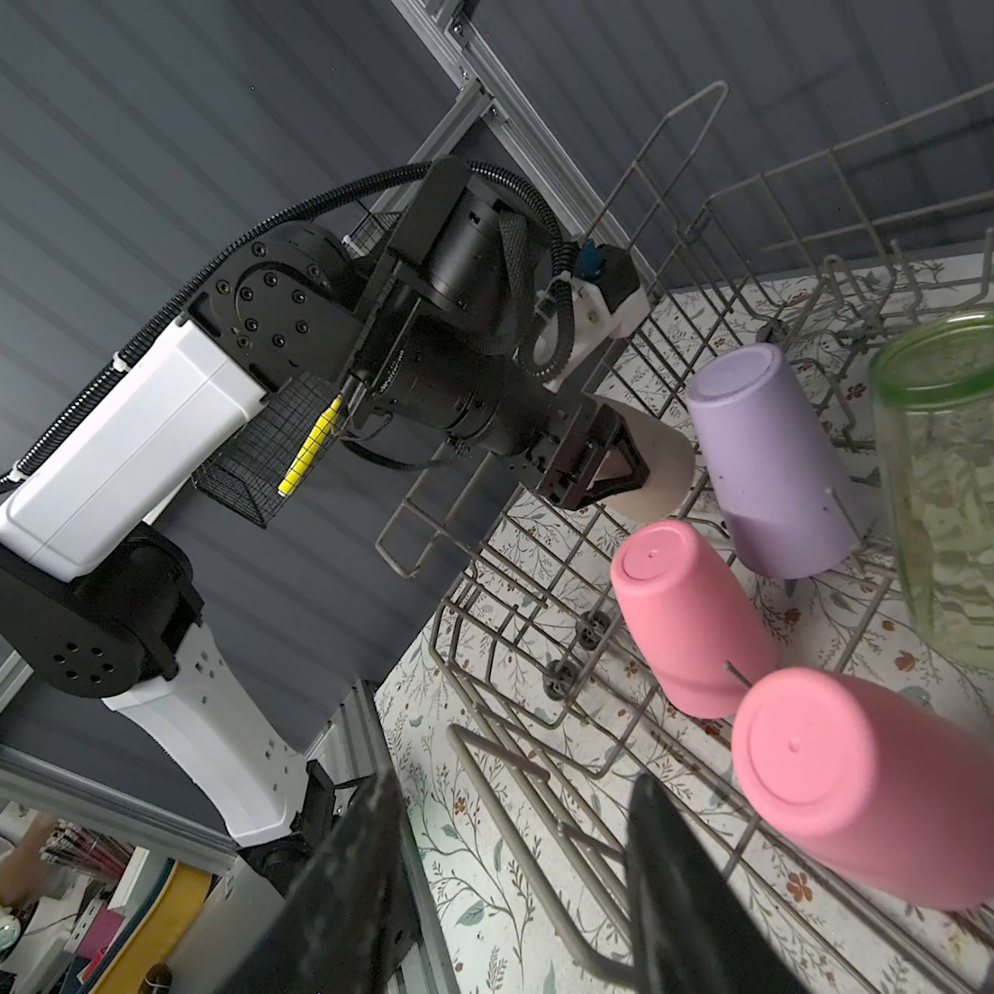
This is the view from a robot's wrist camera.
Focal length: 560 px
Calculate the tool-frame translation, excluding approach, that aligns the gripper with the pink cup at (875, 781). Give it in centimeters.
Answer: 12.3 centimeters right and 8.3 centimeters down
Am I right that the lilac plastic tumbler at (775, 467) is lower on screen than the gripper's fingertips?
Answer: no
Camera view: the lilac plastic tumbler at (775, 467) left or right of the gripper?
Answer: right
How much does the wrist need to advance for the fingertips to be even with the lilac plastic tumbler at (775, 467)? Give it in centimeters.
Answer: ~23.4 centimeters
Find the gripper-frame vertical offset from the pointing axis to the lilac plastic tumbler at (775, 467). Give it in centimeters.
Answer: 4.7 centimeters down
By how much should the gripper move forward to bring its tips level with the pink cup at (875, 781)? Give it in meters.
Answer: ~0.069 meters
